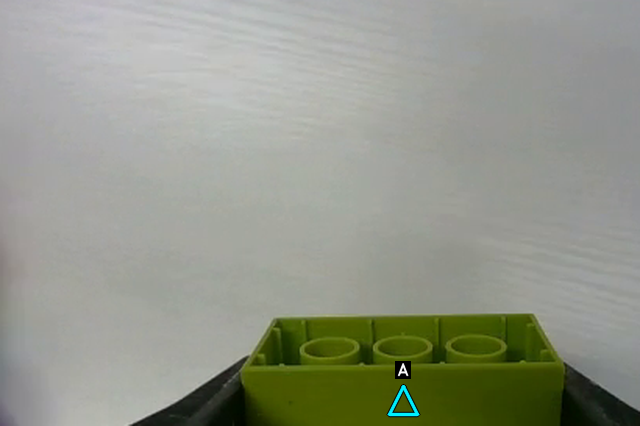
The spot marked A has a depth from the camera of 122 mm.
